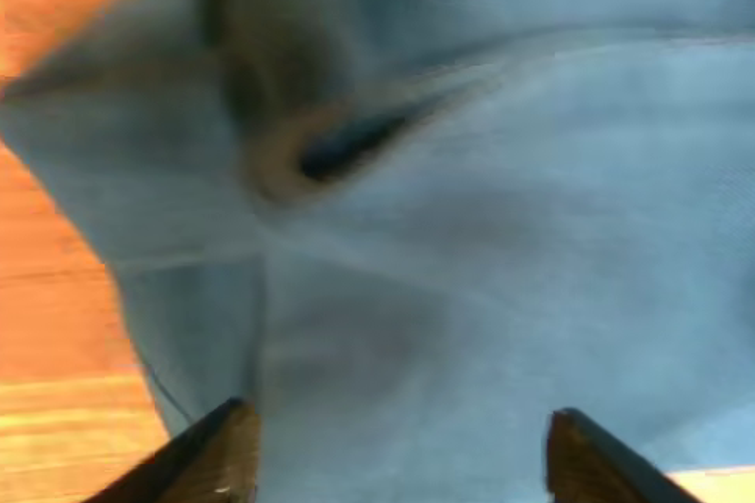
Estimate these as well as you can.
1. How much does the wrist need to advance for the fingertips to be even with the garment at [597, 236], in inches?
3.4 inches
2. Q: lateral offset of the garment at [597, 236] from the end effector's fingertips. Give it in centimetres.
6.6 centimetres to the right
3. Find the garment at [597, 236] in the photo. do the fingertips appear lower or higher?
lower
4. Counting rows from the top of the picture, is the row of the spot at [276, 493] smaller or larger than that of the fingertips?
larger
